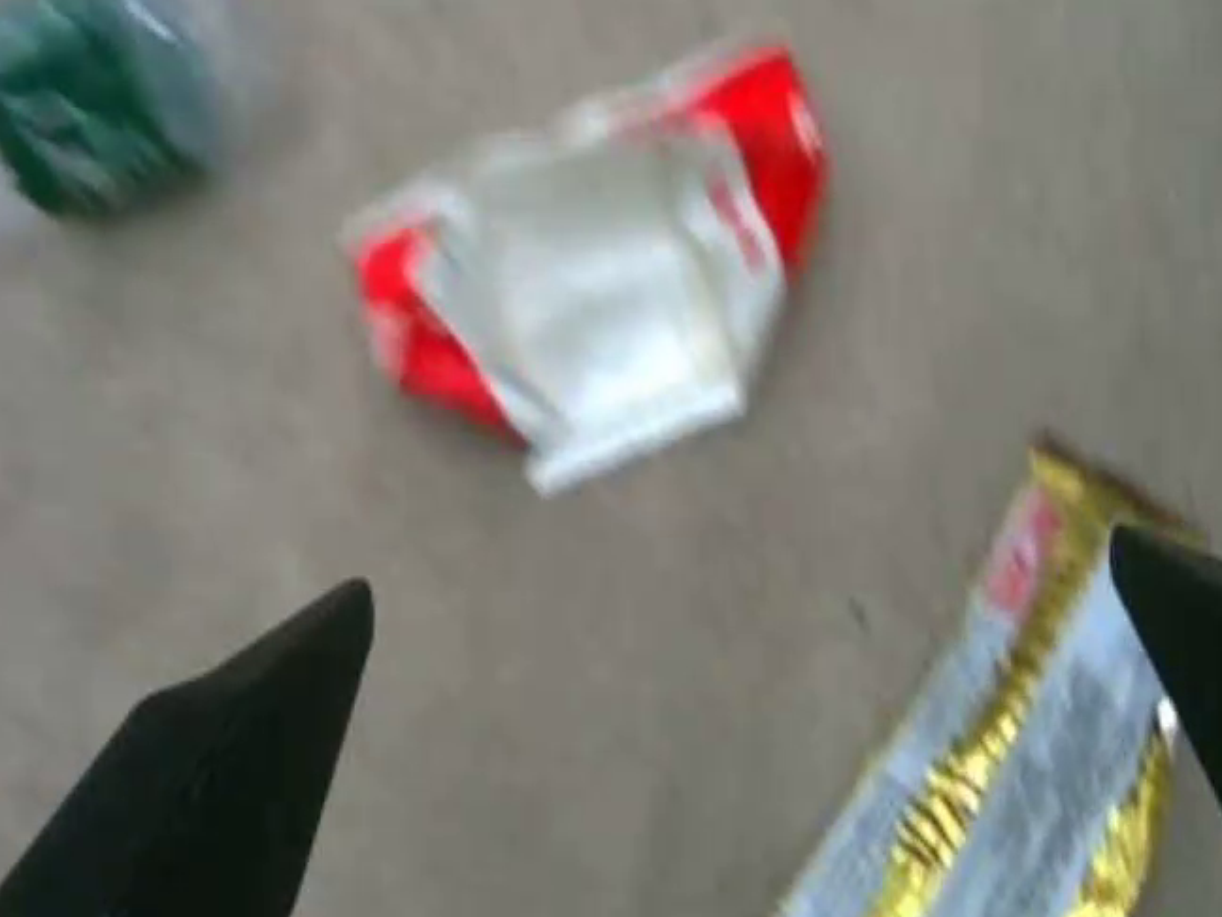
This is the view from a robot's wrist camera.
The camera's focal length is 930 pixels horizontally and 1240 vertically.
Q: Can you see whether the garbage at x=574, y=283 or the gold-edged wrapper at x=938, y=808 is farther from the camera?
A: The garbage is the more distant one.
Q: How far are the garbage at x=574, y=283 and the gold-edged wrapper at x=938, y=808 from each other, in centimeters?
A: Somewhere around 15.0 cm.
